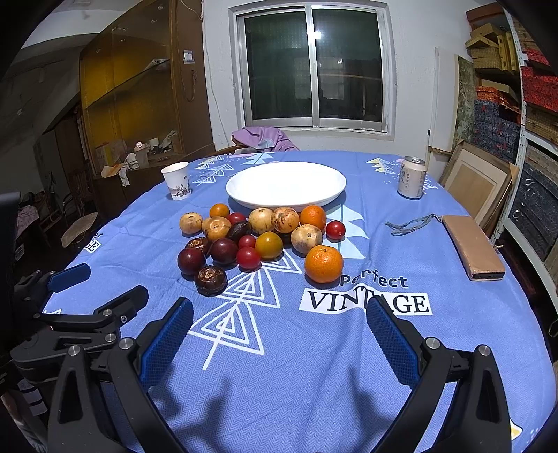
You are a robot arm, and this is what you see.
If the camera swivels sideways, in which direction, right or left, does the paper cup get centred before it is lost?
left

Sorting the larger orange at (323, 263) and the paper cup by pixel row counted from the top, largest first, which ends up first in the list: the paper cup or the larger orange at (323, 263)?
the larger orange

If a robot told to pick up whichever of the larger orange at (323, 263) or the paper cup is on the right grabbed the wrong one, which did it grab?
the paper cup

